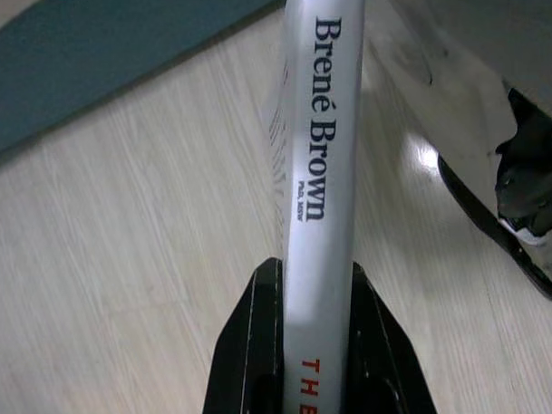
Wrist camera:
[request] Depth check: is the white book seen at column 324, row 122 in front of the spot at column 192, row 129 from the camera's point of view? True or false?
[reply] True.
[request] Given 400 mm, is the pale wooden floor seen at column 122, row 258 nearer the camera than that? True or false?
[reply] False.
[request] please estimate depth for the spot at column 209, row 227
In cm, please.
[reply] 49.4 cm or so.
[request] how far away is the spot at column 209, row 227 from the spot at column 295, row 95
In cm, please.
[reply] Somewhere around 43.7 cm.
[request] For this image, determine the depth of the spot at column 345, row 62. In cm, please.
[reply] The depth is 6.7 cm.
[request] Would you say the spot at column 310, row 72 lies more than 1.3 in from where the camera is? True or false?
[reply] True.
